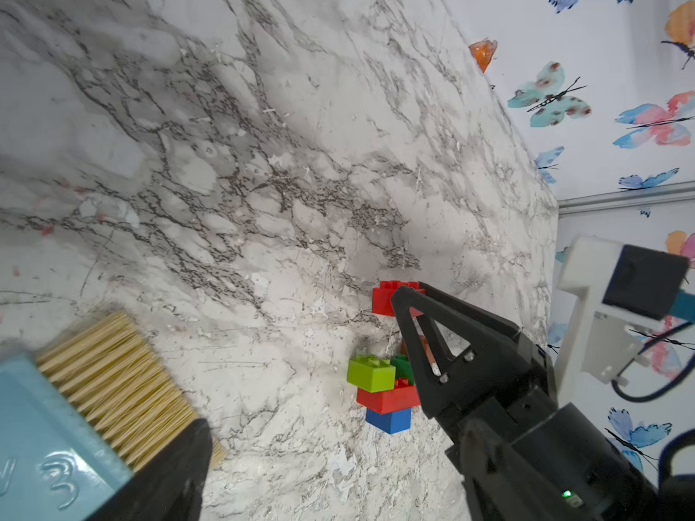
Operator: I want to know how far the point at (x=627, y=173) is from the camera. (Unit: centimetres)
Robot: That's 67.0 centimetres.
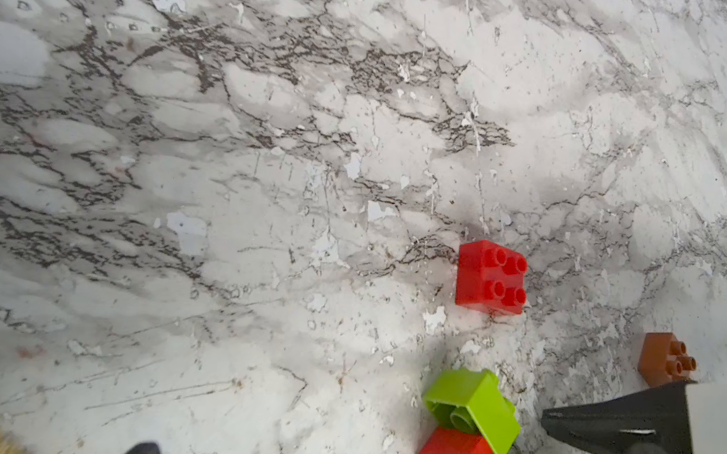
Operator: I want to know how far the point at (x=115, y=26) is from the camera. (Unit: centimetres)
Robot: That's 18.3 centimetres.
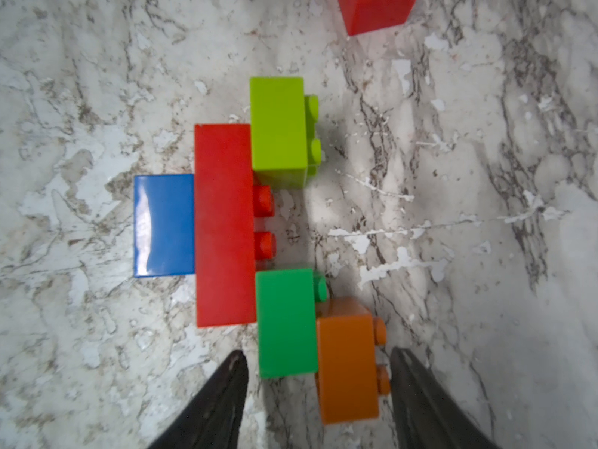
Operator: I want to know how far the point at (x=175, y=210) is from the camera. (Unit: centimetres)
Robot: That's 8.9 centimetres.
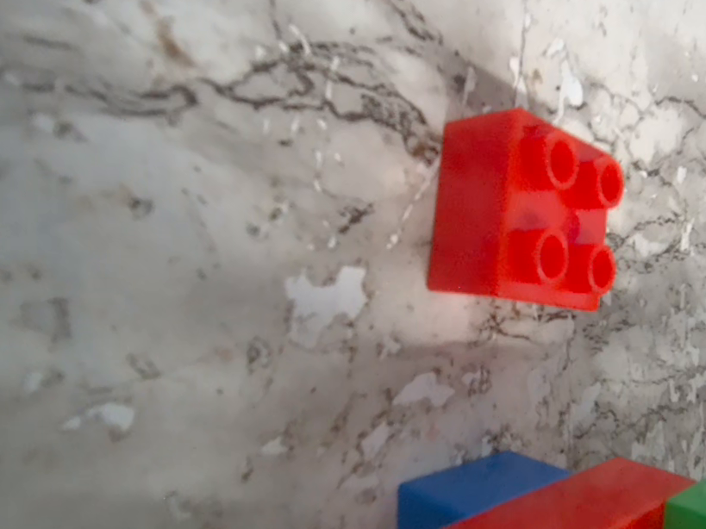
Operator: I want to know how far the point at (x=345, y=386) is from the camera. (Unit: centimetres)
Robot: That's 9.9 centimetres.
